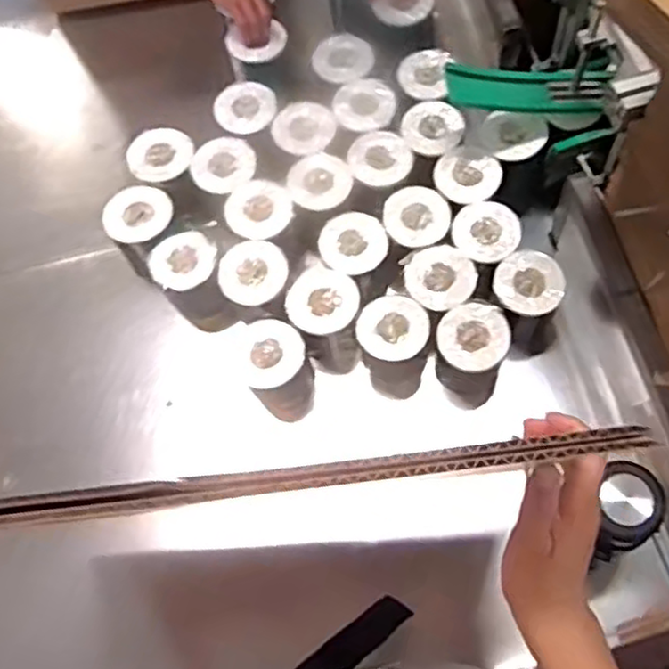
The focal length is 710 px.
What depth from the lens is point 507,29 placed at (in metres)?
1.030

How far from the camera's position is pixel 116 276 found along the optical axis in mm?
1109

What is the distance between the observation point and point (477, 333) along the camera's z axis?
90.4 cm

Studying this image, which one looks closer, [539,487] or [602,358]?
[539,487]

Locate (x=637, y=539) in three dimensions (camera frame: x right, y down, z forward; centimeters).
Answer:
(33.1, 22.3, 74.1)

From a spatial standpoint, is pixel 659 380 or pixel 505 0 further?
pixel 505 0

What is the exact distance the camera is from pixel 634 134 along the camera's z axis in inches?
32.10

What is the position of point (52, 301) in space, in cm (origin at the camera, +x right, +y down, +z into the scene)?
(-42.6, -5.0, 111.9)

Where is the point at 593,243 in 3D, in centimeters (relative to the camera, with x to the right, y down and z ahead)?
(33.9, -11.9, 89.6)

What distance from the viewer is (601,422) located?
981 millimetres

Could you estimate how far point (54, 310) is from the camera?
43.98 inches

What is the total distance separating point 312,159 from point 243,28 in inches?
9.99

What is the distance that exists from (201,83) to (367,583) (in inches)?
34.64

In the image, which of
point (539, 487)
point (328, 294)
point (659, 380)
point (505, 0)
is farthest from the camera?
point (505, 0)

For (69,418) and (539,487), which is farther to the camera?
(69,418)

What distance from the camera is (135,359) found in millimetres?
1066

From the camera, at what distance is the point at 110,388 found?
3.496ft

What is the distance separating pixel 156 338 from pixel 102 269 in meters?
0.150

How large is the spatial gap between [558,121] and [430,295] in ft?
1.026

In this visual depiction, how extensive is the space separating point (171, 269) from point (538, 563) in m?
0.687

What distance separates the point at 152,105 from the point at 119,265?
0.328 metres

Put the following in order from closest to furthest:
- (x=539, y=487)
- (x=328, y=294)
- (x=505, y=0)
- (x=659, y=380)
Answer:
(x=539, y=487) → (x=659, y=380) → (x=328, y=294) → (x=505, y=0)

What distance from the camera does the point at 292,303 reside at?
95.3 cm
